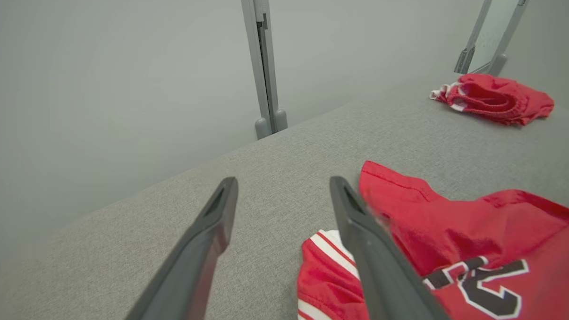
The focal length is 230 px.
Q: Say how far point column 332, row 120 is from point column 94, row 125. Measure in centimeters. Round it. Write numbers in words.
A: forty-nine centimetres
Q: Between point column 513, row 169 and point column 473, row 204, which is at greater depth?
A: point column 513, row 169
Q: need distance point column 366, row 81 to point column 468, row 71
Measure in centimeters. Round it. Write numbers in words.
A: sixty-seven centimetres
Q: Measure the straight-line distance from point column 473, row 204 to point column 513, row 169. Measure in centimeters. Round it. Write numbers in words.
A: fifteen centimetres
